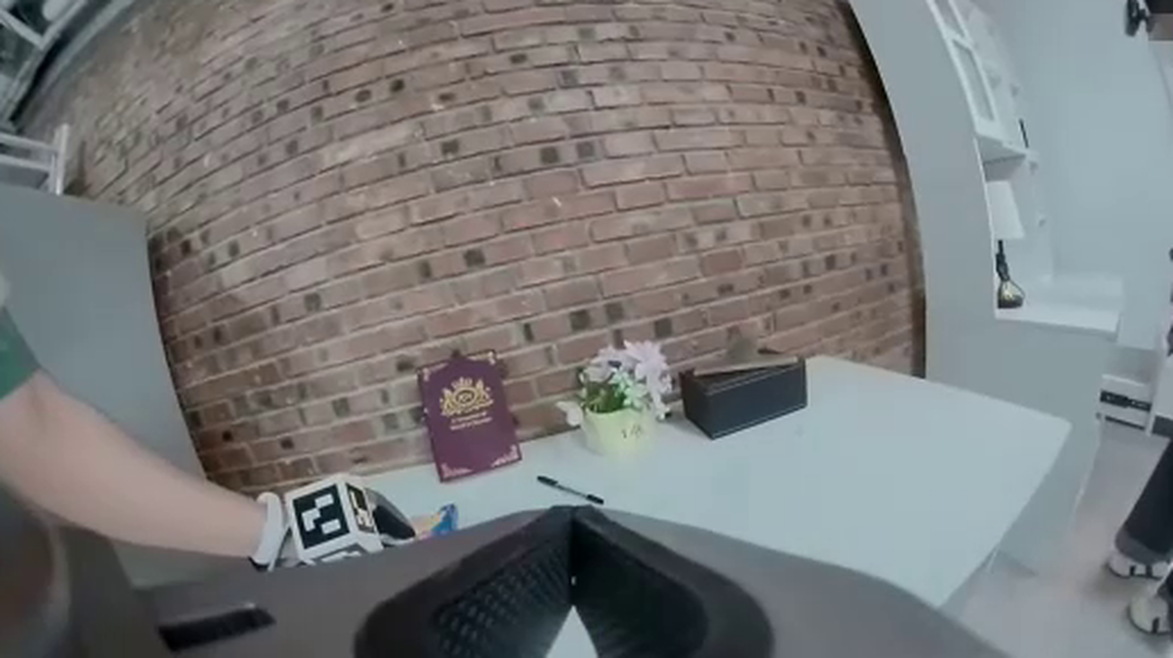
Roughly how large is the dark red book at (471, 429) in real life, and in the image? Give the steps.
Physical size ≈ 21.1 cm
Edges: (454, 359), (481, 469)
Size in pixels = sqrt((481 - 454)^2 + (469 - 359)^2) = 113 px
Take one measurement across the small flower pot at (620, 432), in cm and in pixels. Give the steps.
Physical size ≈ 11.7 cm
Edges: (584, 433), (650, 433)
Size in pixels = 650 - 584 = 66 px
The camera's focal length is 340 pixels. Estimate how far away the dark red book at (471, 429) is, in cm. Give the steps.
Depth = focal length * physical size / size in pixels = 340 * 21.1 / 113 = 63.5 cm
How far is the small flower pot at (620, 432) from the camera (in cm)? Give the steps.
Depth = focal length * physical size / size in pixels = 340 * 11.7 / 66 = 60.3 cm
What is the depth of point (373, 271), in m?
0.632
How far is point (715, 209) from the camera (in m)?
0.730
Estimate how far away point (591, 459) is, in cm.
58.2
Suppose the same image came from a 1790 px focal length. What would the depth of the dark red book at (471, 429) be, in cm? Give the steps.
Depth = focal length * physical size / size in pixels = 1790 * 21.1 / 113 = 334.2 cm
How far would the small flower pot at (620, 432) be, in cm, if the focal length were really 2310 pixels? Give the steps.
Depth = focal length * physical size / size in pixels = 2310 * 11.7 / 66 = 409.5 cm
